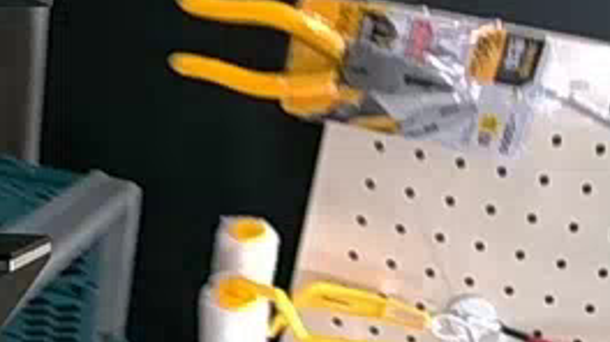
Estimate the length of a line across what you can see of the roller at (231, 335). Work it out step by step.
Real size ≈ 4.2 cm
Edges: (199, 335), (266, 335)
Apparent size = 266 − 199 = 67 px
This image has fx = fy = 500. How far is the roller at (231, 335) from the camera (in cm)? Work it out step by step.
Depth = focal length × real size / apparent size = 500 × 4.2 / 67 = 31.3 cm
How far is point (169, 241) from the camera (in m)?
0.47
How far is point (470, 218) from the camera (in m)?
0.36
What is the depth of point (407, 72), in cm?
26.7
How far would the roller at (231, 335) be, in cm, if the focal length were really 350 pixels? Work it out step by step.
Depth = focal length × real size / apparent size = 350 × 4.2 / 67 = 21.9 cm
